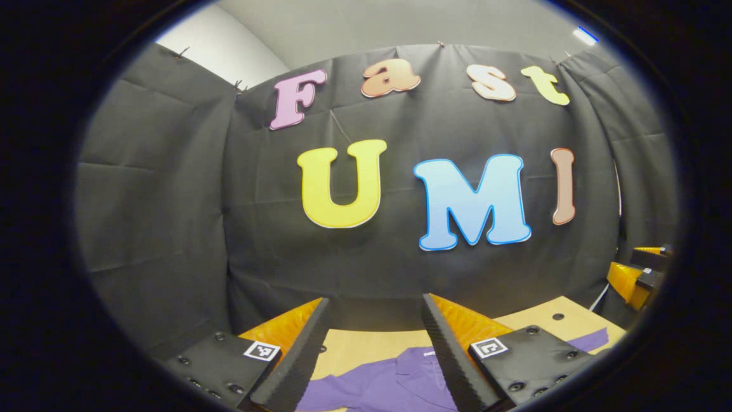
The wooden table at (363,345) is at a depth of 55.4 centimeters.
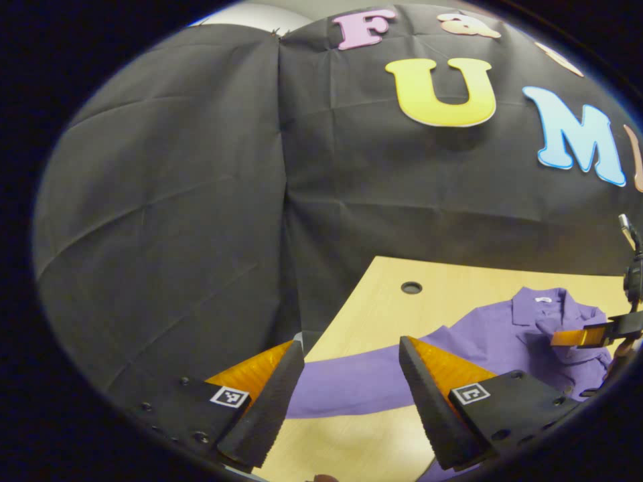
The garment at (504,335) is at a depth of 27.3 centimeters.
